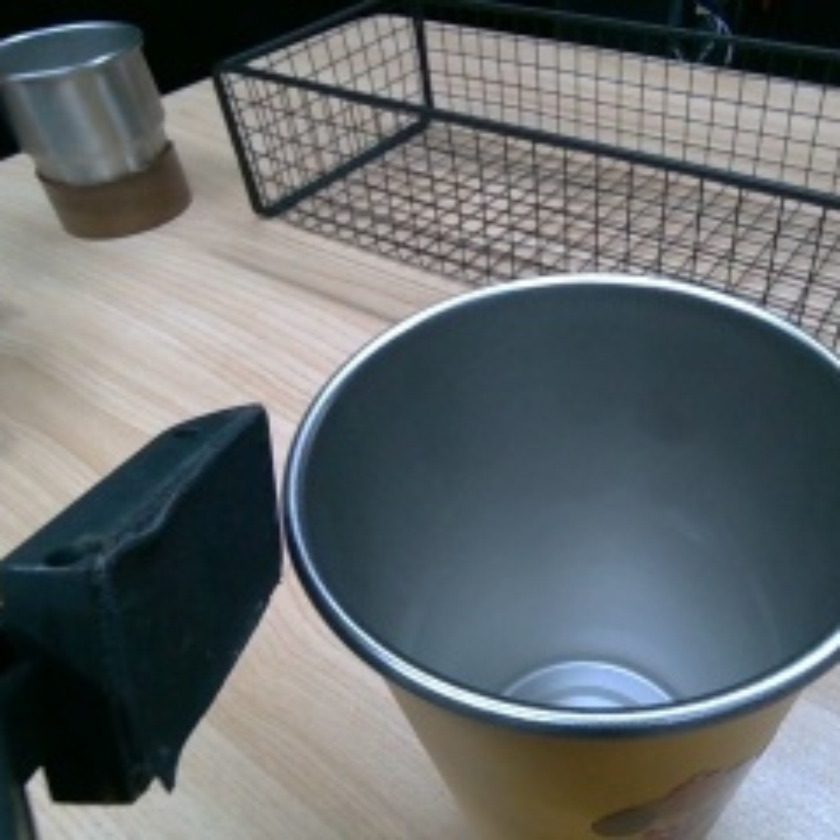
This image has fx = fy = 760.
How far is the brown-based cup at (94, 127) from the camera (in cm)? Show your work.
Real size: about 6.5 cm
Edges: (27, 149), (161, 107)
Apparent size = sqrt((161 - 27)^2 + (149 - 107)^2) = 140 px
Depth = focal length * real size / apparent size = 760 * 6.5 / 140 = 35.3 cm
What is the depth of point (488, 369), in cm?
12.8
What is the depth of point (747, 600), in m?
0.13
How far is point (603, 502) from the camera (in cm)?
15.0
